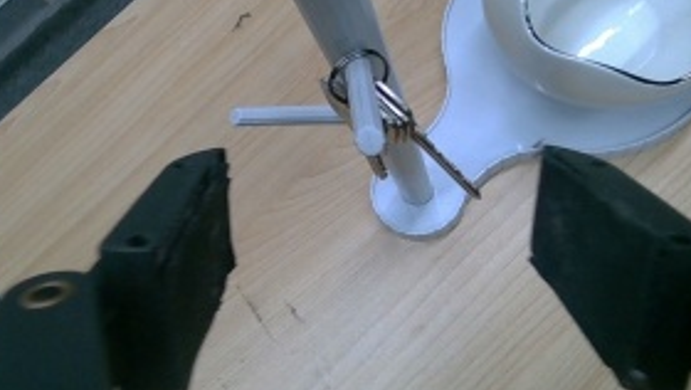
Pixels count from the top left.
Operator: what is distance of the point at (45, 230) to the camera
Robot: 40.3 cm
Operator: Compute the depth of the point at (657, 169) in camera coordinates.
Robot: 31.6 cm
Operator: I need the actual distance from the point at (517, 198) to the point at (408, 265), not the on-screen one.
Robot: 7.8 cm
Operator: 60 cm — is the point at (517, 198) closer than that to the camera? True or false?
Robot: true
Operator: Give me the direct distance from the point at (322, 292) to the point at (45, 230).
Robot: 22.5 cm
Operator: What is the true 3D distance from the point at (378, 373) to the point at (356, 82)?
Robot: 21.3 cm
